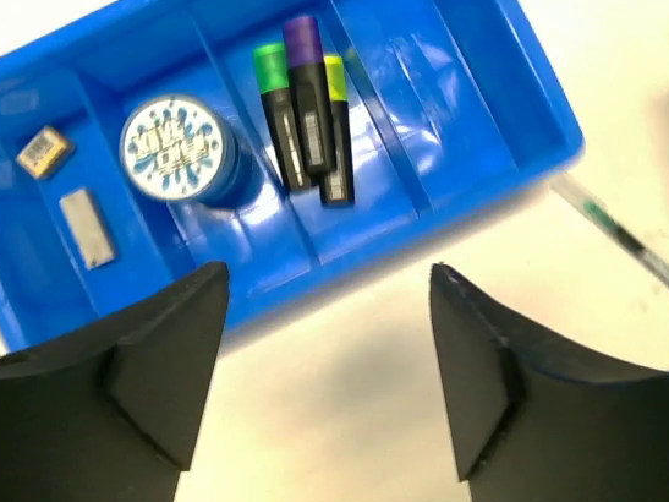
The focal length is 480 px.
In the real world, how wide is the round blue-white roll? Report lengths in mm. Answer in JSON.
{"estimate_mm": 71}
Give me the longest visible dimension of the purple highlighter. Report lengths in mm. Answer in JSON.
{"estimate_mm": 107}
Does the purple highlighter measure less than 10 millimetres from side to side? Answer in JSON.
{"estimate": false}
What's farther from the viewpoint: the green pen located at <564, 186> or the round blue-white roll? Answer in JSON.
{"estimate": "green pen"}
